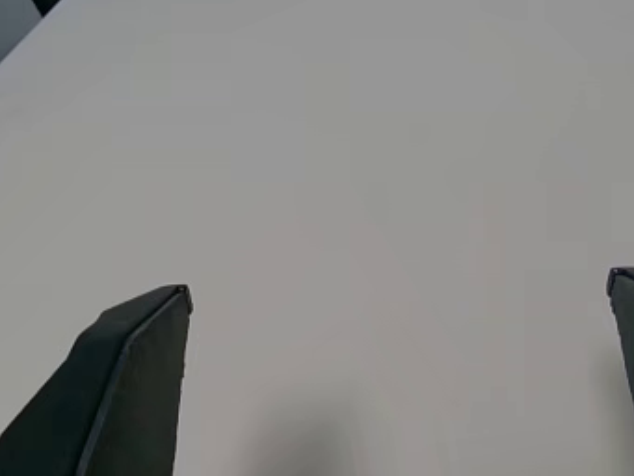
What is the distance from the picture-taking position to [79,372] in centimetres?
9.6

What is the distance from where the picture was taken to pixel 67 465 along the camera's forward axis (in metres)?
0.080

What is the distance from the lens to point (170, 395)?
114 mm

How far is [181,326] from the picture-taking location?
0.122m

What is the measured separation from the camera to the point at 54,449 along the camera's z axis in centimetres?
8.3

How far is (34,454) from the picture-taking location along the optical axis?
0.271ft
